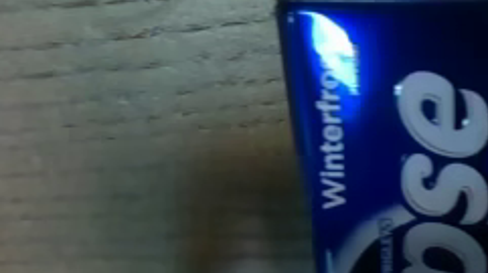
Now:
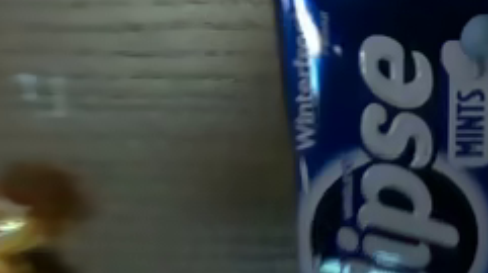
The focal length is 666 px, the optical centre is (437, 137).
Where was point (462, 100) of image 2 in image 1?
moved
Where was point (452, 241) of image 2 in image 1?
moved
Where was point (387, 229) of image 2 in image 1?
moved
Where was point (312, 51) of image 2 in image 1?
moved
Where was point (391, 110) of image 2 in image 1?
moved
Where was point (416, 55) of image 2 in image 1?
moved
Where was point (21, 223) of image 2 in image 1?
out of view
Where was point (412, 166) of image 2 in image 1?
moved
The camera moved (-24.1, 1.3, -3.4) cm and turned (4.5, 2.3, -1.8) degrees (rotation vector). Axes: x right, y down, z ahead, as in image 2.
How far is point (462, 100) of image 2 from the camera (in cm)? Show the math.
Same point in image 1: it moved, so can't triangulate
Estimated depth ≈ 9.7 cm
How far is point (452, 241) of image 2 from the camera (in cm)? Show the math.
Same point in image 1: it moved, so can't triangulate
Estimated depth ≈ 10.2 cm
